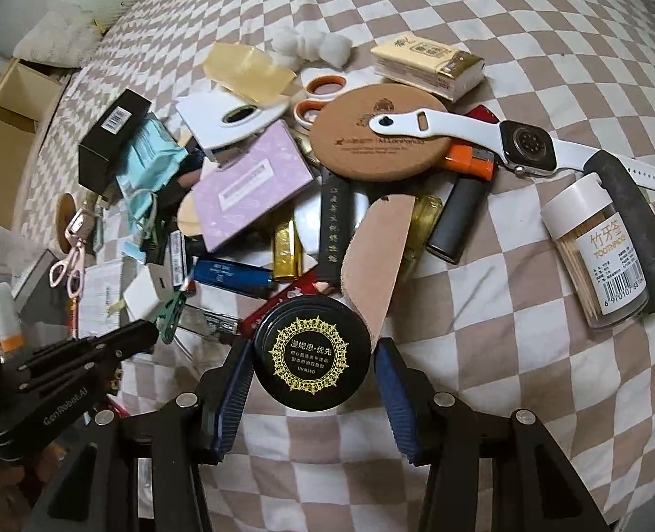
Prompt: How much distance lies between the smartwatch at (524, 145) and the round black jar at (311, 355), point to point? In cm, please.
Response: 18.2 centimetres

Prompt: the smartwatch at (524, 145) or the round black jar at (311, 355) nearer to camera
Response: The round black jar is closer.

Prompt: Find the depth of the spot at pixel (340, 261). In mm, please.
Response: That's 169 millimetres.

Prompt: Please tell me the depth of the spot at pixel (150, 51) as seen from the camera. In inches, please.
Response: Close to 14.5 inches.

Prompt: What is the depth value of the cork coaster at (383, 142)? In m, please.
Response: It's roughly 0.161 metres from the lens.

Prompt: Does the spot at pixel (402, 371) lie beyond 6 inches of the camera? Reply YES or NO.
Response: NO

